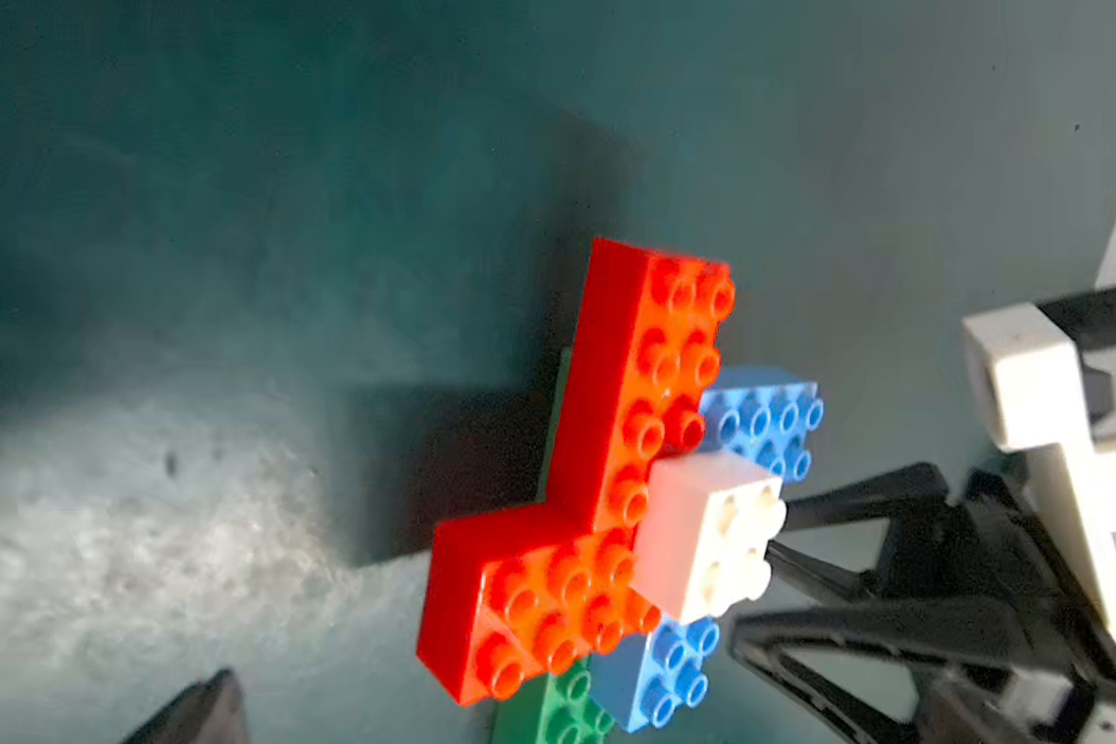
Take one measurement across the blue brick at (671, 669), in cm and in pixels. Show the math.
Actual size ≈ 3.7 cm
Edge pixels: (599, 706), (717, 646)
Size in pixels = sqrt((717 - 599)^2 + (706 - 646)^2) = 132 px
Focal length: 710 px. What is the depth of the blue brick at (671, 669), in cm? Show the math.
Distance = focal length * actual size / size in pixels = 710 * 3.7 / 132 = 19.9 cm
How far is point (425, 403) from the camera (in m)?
0.169
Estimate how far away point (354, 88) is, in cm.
13.9
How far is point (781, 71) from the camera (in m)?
0.233
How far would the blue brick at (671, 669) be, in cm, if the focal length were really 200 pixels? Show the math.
Distance = focal length * actual size / size in pixels = 200 * 3.7 / 132 = 5.6 cm
